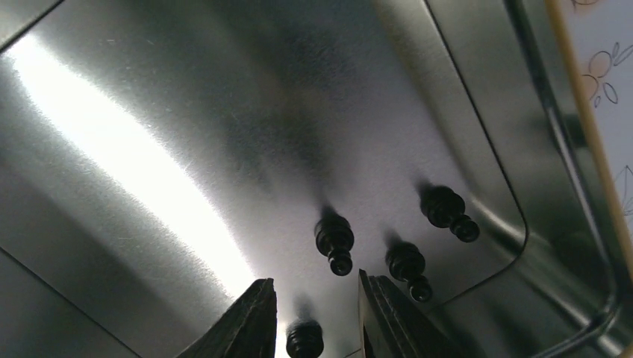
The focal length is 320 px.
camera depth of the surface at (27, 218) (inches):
4.7
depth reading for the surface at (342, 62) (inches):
4.4
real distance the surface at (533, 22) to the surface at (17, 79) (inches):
6.9
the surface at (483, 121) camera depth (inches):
4.8
